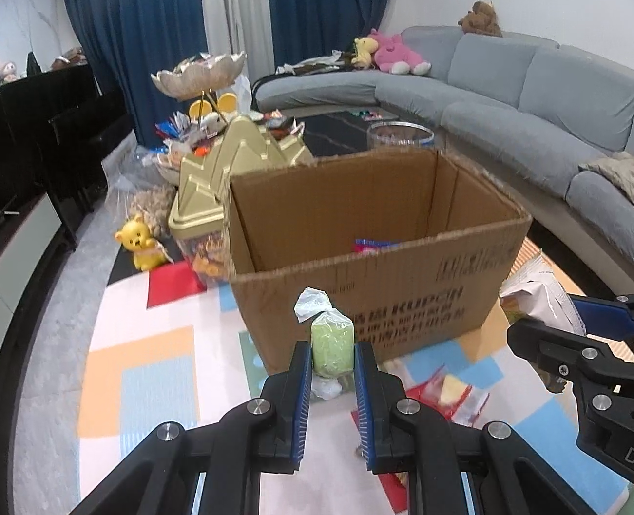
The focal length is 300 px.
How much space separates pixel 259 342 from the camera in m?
0.206

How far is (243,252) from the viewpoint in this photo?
26.5cm

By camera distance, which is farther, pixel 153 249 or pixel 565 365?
pixel 153 249

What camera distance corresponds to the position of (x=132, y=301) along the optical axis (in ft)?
1.232

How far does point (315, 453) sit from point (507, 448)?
0.685 feet

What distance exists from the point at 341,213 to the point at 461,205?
13.1 centimetres

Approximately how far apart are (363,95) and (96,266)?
1820 mm

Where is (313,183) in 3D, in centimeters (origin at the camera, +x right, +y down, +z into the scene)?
(-0.4, -7.4, 29.5)

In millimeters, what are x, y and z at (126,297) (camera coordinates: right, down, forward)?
(-287, 56, 384)

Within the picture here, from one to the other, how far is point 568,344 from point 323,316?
10.4 cm

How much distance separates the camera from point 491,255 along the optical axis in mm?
204

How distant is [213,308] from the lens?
0.354 meters

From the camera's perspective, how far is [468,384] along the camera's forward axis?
0.807 feet

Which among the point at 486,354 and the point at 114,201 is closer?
the point at 486,354

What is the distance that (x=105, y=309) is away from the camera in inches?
14.48

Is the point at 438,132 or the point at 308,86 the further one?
the point at 308,86

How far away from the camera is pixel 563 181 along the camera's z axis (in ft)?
2.230

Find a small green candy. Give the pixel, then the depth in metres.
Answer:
(332, 345), 0.114 metres
